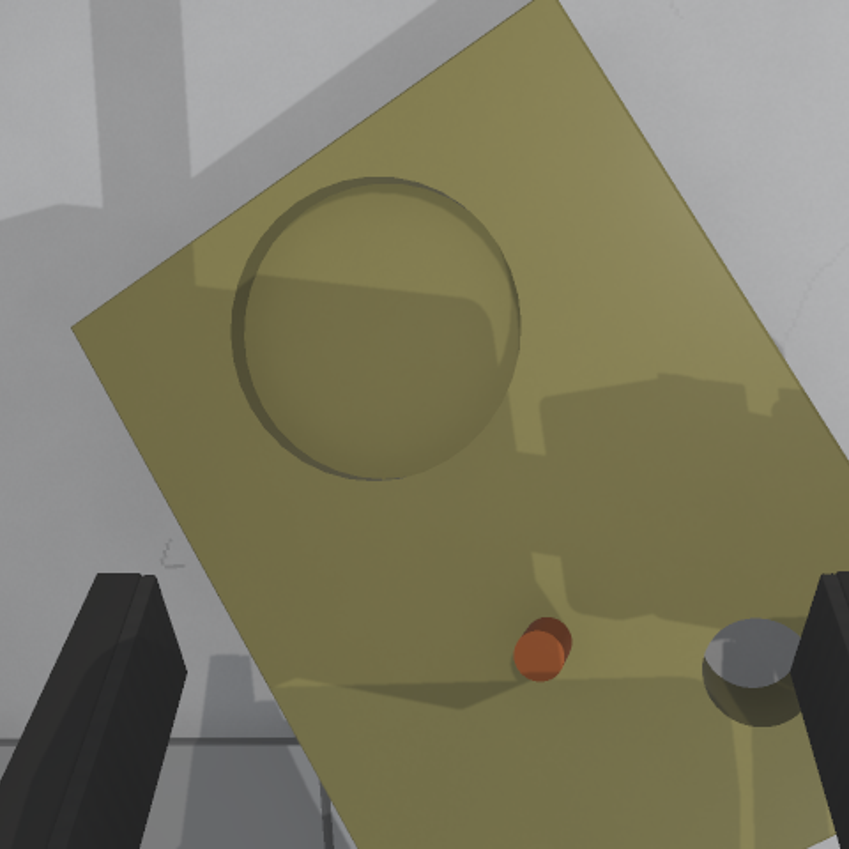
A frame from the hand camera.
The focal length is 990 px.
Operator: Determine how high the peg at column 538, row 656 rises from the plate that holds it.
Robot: 0.4 inches
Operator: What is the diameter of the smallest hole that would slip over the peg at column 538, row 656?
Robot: 0.3 inches
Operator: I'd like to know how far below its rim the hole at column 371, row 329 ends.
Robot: 0.2 inches
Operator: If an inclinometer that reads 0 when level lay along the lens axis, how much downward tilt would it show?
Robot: 75 degrees
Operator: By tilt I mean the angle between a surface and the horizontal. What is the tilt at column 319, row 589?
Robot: 0 degrees
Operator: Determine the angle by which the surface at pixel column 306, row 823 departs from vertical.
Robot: 90 degrees
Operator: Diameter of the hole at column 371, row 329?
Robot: 1.9 inches
